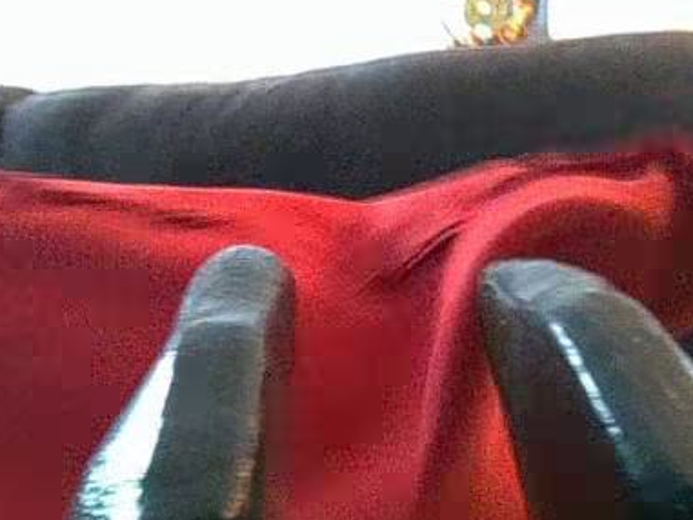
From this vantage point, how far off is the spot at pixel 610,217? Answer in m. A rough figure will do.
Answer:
Relative to the camera, the spot at pixel 610,217 sits at a depth of 0.12 m.
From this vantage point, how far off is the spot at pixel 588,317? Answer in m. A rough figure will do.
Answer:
Relative to the camera, the spot at pixel 588,317 sits at a depth of 0.07 m.
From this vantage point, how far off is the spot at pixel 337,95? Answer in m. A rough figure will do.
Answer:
Relative to the camera, the spot at pixel 337,95 sits at a depth of 0.54 m.
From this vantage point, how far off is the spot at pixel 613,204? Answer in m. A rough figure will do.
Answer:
Relative to the camera, the spot at pixel 613,204 sits at a depth of 0.12 m.
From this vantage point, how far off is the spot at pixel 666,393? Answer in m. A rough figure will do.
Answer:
Relative to the camera, the spot at pixel 666,393 sits at a depth of 0.06 m.
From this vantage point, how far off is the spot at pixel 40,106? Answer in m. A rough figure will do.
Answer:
Relative to the camera, the spot at pixel 40,106 sits at a depth of 0.73 m.
